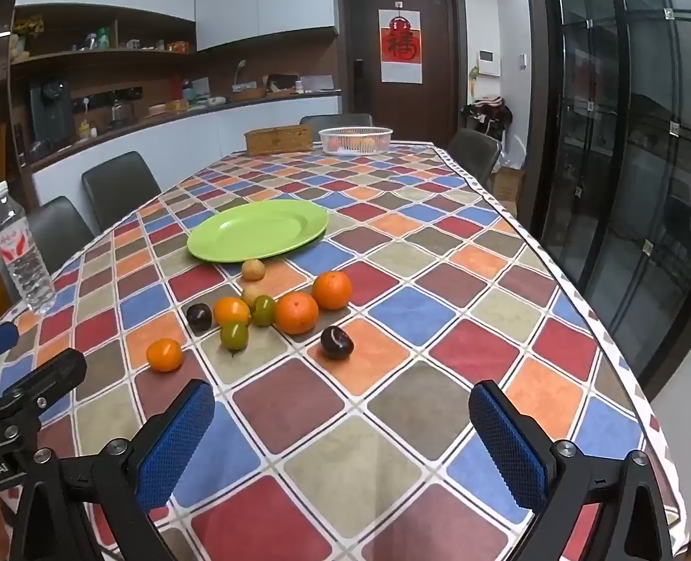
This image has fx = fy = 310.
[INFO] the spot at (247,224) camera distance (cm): 50.0
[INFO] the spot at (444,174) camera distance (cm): 76.3
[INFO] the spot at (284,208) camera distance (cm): 52.4
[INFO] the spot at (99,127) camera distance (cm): 120.8
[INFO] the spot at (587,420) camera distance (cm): 17.7
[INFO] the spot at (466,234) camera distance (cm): 45.6
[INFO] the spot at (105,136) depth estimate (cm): 94.1
